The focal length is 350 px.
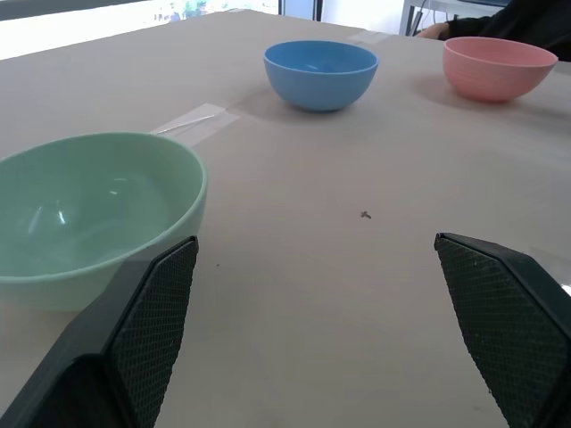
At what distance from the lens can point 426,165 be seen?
0.324 m

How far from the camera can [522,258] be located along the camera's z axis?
76 mm

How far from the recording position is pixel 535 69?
0.393 m

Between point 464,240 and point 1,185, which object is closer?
point 464,240

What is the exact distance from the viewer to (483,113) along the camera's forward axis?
0.419 m

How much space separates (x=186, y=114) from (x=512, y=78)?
0.383m

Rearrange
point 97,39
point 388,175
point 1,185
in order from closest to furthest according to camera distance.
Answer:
point 1,185 < point 388,175 < point 97,39

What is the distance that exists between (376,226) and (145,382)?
212 mm

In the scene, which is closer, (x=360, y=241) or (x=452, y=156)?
(x=360, y=241)

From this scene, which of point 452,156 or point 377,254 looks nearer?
point 377,254

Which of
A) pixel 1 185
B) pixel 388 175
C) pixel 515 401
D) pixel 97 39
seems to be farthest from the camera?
pixel 97 39

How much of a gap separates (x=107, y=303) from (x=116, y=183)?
208 mm

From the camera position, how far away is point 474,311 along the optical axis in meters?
0.085

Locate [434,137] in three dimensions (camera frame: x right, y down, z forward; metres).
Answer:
(0.157, -0.082, 0.368)

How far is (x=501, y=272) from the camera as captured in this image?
74 millimetres

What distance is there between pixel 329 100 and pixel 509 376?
1.154 feet

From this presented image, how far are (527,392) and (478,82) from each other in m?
0.450

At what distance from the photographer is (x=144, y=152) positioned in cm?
24.5

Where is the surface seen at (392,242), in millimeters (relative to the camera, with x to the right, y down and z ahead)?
(74, 19, 243)

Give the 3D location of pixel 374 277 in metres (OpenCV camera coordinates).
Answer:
(0.055, 0.039, 0.218)

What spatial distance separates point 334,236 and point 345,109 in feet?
0.749

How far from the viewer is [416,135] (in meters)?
0.373

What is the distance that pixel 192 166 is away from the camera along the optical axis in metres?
0.217
